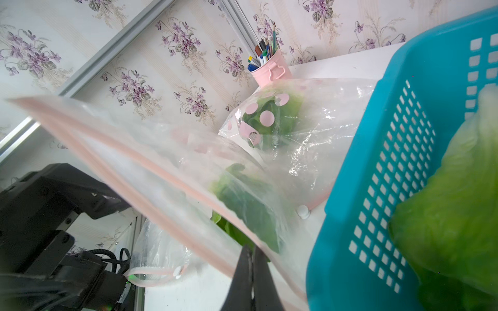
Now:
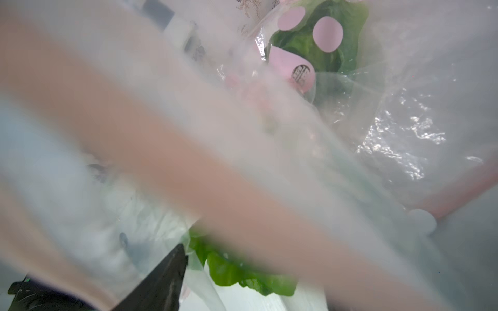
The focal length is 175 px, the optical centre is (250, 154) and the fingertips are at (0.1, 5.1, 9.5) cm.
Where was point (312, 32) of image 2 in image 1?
[259, 117]
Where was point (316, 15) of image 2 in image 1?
[265, 106]
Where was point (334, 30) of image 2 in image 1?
[270, 117]
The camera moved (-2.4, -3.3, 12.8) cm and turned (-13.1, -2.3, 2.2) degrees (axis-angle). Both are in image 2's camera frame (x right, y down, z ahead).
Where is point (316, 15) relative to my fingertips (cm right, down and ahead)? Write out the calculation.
In image 1: (265, 106)
Lens distortion: small
Corrected for the turn = (265, 106) rotated by (13.1, 2.3, -2.2) degrees = (271, 58)
Shift in x = 271 - 316 = -45 px
Pixels from centre = 271 - 250 = 21 px
Depth = (focal length · move right - pixels from centre · move ahead) / shift = (175 · (-2.4) - 21 · 12.8) / (-45) = (-420 - 268.8) / (-45) = -688.8 / (-45) = 15.3 cm
Right of the camera ≈ 5.7 cm
Down from the camera ≈ -11.4 cm
From the fingertips = (right, down, depth) - fingertips = (5.7, -11.4, 15.3) - (0.1, 5.1, 9.5) = (5.6, -16.5, 5.8) cm
If I closed now, would that point be between the fingertips? no
